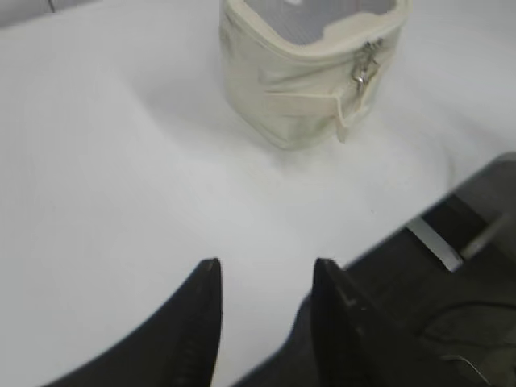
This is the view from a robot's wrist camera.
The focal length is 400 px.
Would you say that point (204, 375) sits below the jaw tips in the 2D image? Yes.
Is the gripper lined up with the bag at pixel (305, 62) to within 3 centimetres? No.
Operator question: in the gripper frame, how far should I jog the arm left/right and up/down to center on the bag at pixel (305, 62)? 0.038 metres to the right, then 0.046 metres up.
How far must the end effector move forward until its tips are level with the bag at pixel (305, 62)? Roughly 0.277 metres.
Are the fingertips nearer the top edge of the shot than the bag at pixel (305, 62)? No.
